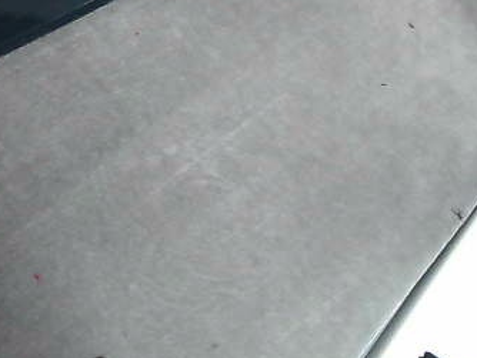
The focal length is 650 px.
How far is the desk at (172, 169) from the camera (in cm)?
35.9
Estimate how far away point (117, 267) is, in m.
0.32
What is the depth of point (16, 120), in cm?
32.9
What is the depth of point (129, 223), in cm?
33.5
